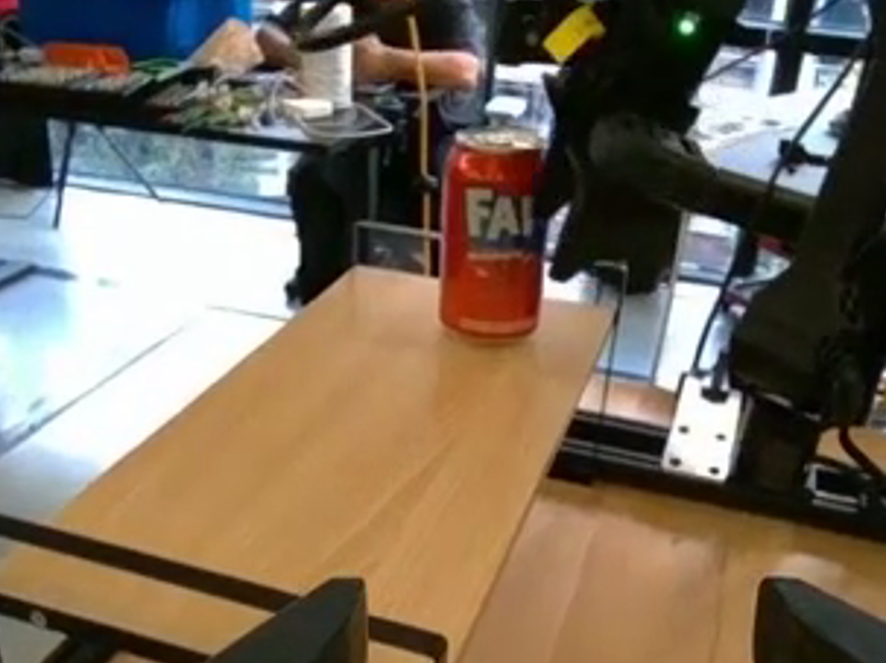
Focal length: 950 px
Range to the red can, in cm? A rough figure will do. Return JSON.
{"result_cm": 57}
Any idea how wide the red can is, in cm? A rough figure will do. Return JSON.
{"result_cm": 6}
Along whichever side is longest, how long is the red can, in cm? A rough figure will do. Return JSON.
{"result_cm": 13}
